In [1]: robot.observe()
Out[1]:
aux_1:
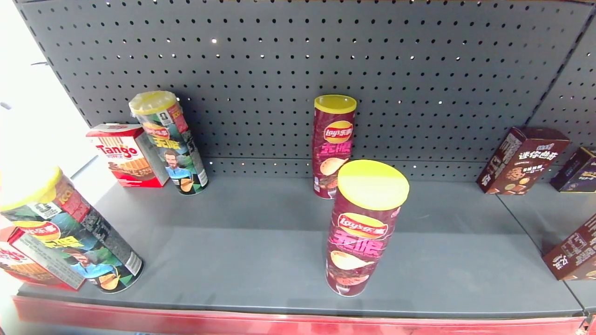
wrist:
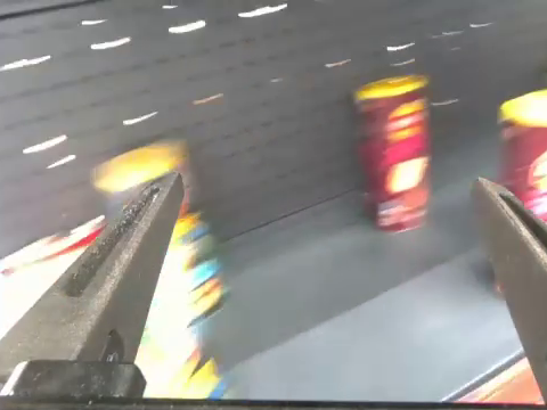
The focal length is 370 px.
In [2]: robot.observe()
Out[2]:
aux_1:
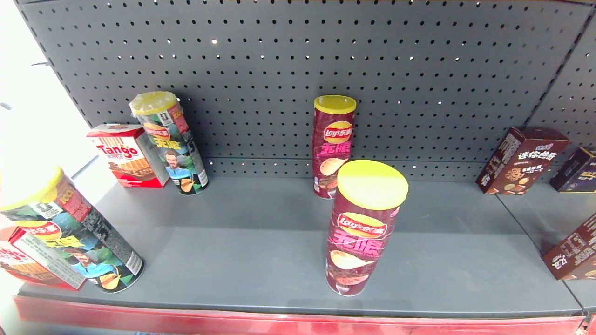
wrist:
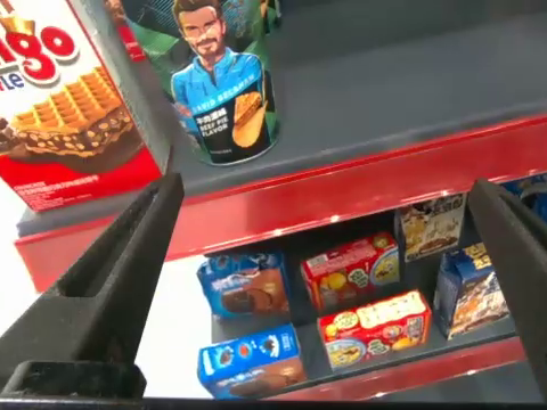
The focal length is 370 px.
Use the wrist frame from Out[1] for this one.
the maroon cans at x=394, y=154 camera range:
47.5 centimetres
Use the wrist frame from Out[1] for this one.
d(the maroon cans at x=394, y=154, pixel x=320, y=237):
16.5 centimetres
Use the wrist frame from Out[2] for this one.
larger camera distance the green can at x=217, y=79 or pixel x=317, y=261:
pixel x=317, y=261
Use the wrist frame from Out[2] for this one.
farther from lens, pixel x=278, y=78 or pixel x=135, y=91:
pixel x=278, y=78
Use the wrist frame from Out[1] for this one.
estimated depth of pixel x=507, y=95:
61.2 centimetres
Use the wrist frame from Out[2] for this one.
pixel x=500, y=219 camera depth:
10.2 centimetres
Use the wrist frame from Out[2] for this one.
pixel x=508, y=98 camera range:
25.4 centimetres
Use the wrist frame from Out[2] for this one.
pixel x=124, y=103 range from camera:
22.2 centimetres
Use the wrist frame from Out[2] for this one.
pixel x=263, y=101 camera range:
24.9 centimetres
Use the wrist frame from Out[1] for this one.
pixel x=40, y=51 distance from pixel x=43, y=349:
37.6 centimetres
